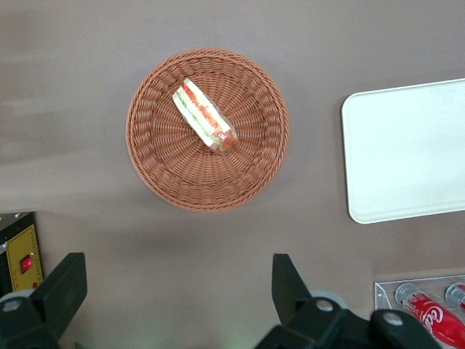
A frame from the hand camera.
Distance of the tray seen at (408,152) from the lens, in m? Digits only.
0.634
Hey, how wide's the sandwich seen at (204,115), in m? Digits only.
0.051
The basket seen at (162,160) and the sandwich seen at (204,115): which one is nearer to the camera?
sandwich
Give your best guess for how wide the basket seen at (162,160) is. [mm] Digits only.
292
